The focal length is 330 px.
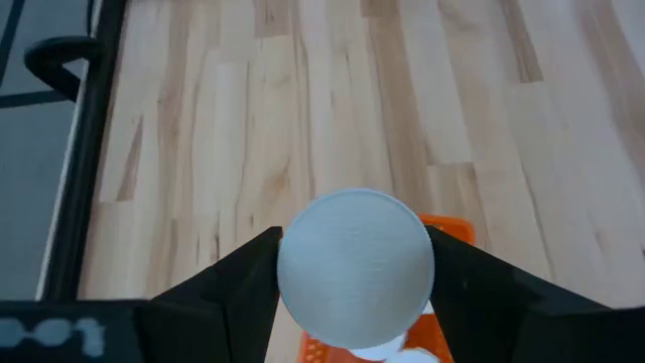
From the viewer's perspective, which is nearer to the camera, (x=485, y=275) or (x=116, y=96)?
(x=485, y=275)

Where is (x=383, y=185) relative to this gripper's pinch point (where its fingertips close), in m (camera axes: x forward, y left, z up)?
(0.208, -0.047, 0.019)

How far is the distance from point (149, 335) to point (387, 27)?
399mm

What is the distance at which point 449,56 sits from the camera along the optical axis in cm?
35.1

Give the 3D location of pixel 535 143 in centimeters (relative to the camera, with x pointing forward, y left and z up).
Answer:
(31.1, -20.2, 3.9)

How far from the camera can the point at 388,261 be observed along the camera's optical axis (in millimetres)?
91

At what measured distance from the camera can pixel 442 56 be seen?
0.352 m

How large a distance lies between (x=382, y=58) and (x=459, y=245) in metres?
0.317

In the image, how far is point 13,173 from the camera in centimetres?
143.2

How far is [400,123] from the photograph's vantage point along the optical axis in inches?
13.20

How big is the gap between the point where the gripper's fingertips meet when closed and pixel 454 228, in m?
0.162

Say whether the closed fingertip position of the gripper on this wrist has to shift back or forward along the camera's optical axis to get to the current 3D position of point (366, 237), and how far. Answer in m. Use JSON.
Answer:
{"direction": "back", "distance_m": 0.018}

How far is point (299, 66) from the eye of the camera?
1.223ft

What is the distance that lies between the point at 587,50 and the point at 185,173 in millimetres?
438

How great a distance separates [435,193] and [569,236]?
11.8 cm

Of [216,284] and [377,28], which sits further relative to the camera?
[377,28]

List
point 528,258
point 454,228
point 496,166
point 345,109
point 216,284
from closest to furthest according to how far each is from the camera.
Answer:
point 216,284 < point 454,228 < point 528,258 < point 496,166 < point 345,109

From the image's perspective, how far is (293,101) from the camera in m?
0.360

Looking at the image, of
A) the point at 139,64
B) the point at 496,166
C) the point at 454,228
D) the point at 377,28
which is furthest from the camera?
the point at 139,64

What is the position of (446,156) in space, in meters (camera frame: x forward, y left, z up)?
(0.318, -0.119, 0.027)

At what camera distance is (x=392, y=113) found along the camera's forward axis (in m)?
0.340

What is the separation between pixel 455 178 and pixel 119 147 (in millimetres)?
365

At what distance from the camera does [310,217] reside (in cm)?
9.2

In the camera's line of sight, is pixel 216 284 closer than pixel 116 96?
Yes

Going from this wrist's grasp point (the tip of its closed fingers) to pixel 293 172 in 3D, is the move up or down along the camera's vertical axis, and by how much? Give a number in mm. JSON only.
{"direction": "up", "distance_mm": 31}

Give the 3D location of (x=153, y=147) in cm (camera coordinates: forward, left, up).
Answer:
(36.4, 19.2, 4.2)

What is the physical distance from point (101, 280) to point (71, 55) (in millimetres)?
269
